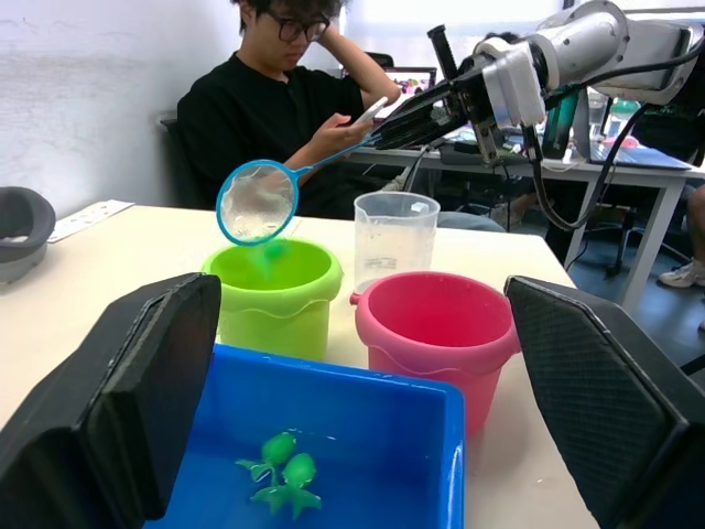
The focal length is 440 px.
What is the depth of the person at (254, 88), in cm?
103.0
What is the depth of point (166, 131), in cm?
91.9
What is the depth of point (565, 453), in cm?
7.7
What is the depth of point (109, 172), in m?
0.783
